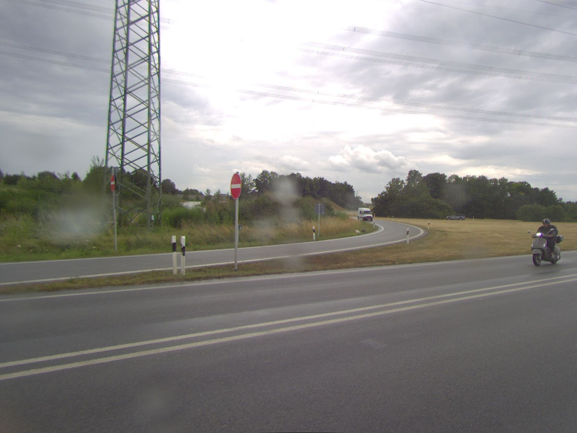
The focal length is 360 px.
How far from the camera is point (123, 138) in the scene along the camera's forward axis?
23.8 metres

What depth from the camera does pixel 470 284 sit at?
27.0 feet

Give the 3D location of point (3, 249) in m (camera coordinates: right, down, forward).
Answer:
(-12.18, 1.35, 15.72)

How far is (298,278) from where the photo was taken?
29.7ft

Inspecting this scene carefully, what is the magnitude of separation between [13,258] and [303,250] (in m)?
11.0

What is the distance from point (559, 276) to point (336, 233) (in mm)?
21906

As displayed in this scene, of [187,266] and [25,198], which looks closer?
[187,266]

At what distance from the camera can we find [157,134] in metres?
26.4

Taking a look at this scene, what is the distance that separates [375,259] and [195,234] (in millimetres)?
13236

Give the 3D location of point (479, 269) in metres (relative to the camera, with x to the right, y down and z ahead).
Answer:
(5.92, 1.56, 10.73)

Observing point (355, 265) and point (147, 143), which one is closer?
point (355, 265)

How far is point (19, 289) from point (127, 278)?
1.96m

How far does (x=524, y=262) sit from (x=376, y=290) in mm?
8332

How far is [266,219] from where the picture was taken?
105ft

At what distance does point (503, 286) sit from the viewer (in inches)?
314

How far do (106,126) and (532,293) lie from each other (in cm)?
2454

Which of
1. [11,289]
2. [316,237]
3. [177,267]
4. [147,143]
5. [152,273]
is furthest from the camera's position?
[316,237]

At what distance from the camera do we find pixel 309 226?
3285cm

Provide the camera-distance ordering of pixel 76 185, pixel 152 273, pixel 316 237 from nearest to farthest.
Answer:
pixel 152 273 < pixel 316 237 < pixel 76 185

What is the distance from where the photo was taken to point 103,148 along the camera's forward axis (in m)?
23.5

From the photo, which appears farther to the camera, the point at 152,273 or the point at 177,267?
the point at 177,267

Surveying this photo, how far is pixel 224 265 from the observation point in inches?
437

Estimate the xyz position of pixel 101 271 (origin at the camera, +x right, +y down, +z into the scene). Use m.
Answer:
(-5.03, 1.42, 9.81)
